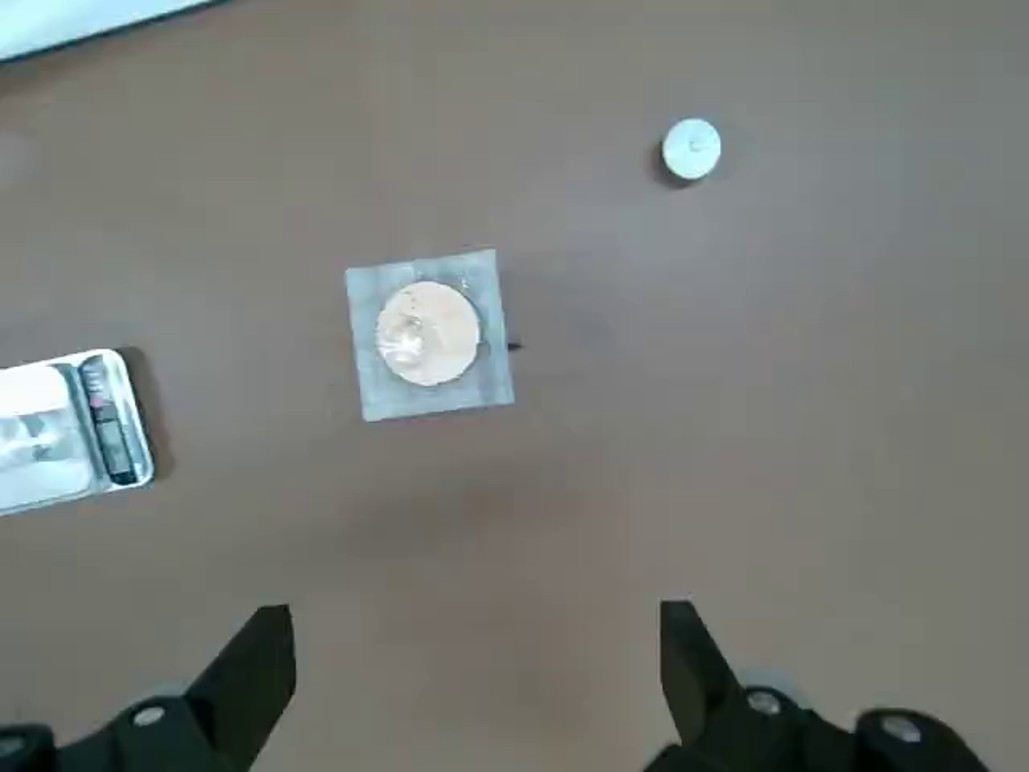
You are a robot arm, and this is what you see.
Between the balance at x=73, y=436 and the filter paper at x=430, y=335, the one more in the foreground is the filter paper.
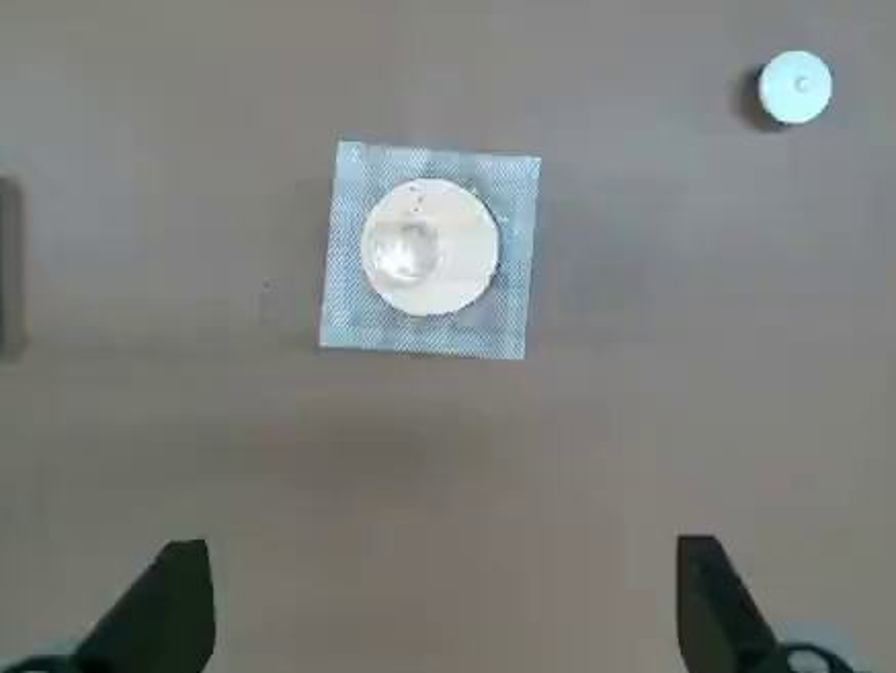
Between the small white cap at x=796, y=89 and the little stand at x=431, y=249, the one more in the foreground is the little stand.
